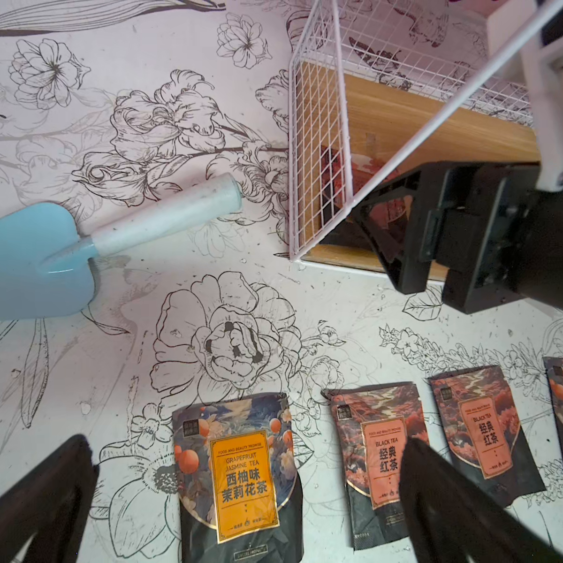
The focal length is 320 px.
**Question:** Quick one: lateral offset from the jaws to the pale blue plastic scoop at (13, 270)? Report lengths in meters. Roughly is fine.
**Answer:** 0.14 m left.

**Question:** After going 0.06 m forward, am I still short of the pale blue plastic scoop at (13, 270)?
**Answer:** Yes

